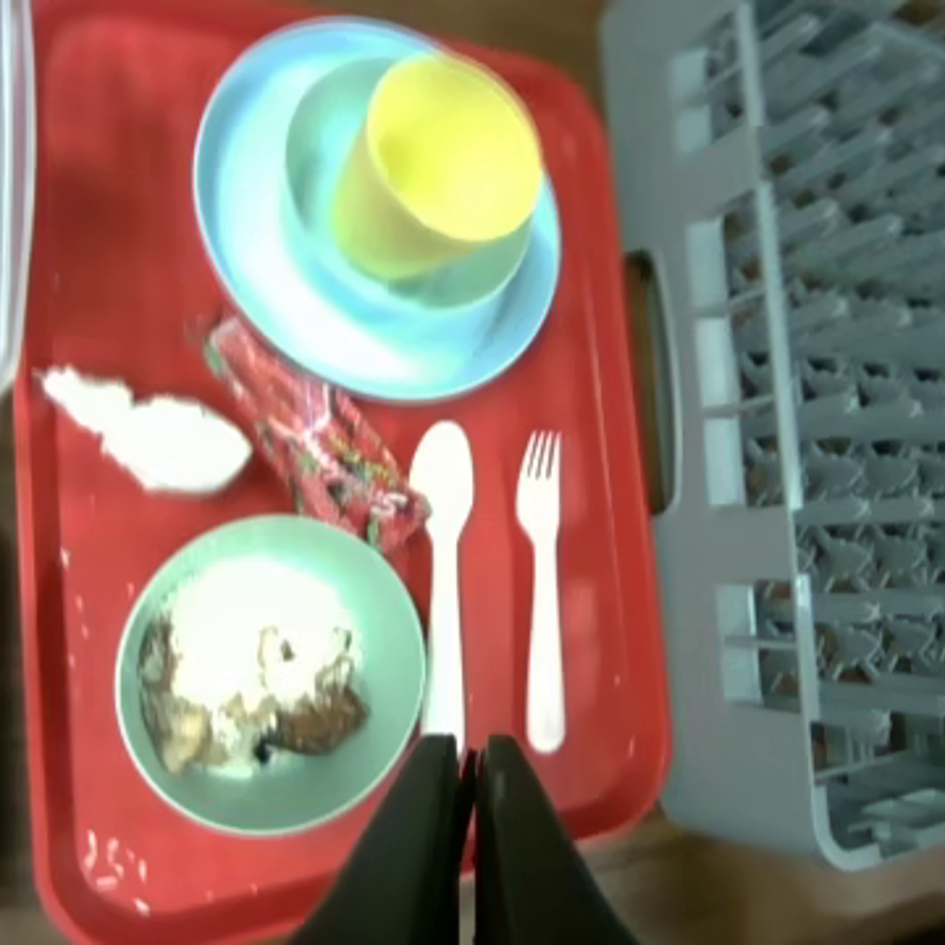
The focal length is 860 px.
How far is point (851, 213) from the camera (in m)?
0.568
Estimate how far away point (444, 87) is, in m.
0.342
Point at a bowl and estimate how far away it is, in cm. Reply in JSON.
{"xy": [276, 801], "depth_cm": 34.4}
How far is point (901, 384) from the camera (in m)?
0.561
